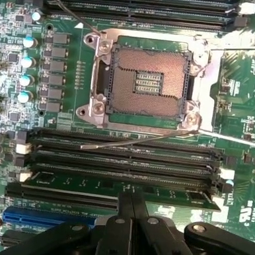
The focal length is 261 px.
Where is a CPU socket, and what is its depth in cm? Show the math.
Position in the image: (148, 79)
Edge pixels: (110, 78), (186, 87)
Apparent size = sqrt((186 - 110)^2 + (87 - 78)^2) = 77 px
True size: about 5.8 cm
Depth = focal length * true size / apparent size = 261 * 5.8 / 77 = 19.7 cm
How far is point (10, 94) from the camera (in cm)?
20.6
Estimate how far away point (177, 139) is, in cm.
19.9
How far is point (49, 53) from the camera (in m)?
0.201
